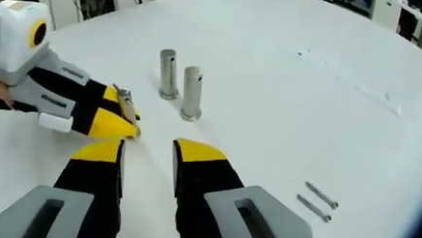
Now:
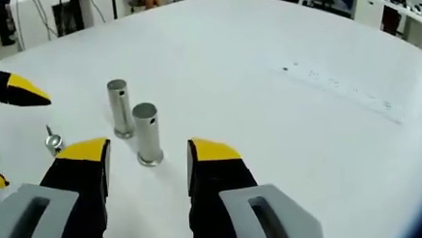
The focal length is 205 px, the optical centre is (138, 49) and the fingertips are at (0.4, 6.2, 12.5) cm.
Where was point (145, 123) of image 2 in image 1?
[193, 81]
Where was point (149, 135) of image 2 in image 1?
[194, 93]
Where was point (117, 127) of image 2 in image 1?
[163, 89]
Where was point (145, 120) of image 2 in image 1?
[194, 77]
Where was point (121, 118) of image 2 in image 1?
[167, 81]
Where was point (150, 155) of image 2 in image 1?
[191, 110]
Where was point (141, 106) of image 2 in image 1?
[190, 68]
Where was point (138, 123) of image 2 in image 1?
[187, 81]
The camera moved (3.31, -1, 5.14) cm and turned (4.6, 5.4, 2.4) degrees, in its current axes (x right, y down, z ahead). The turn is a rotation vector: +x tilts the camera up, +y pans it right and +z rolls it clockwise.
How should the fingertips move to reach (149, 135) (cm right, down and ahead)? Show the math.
Match in image 1: (194, 93)
Lens distortion: too large to triangulate
Depth ~ 15.4 cm
Right of the camera ~ 0.8 cm
Down from the camera ~ 6.9 cm
From the fingertips = (right, down, depth) - fingertips = (0.8, 6.9, 15.4) - (0.4, 6.2, 12.5) = (0.4, 0.7, 2.9) cm
Would closing now pinch that exact spot? no
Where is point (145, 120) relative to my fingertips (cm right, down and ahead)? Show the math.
Match in image 1: (194, 77)
Lens distortion: small
Corrected for the turn = (194, 77) rotated by (-4.6, -5.4, -2.4) degrees = (176, 91)
Parallax in x = 176 - 145 = 31 px
Pixels from centre = 176 - 138 = 38 px
Depth = (focal length * move right - pixels from centre * move ahead) / parallax = (205 * 3.31 - 38 * 5.14) / 31 = (678.55 - 195.32) / 31 = 483.23 / 31 = 15.6 cm
Right of the camera ~ 0.5 cm
Down from the camera ~ 5.6 cm
From the fingertips = (right, down, depth) - fingertips = (0.5, 5.6, 15.6) - (0.4, 6.2, 12.5) = (0.1, -0.6, 3.1) cm
Would closing now pinch that exact spot? no
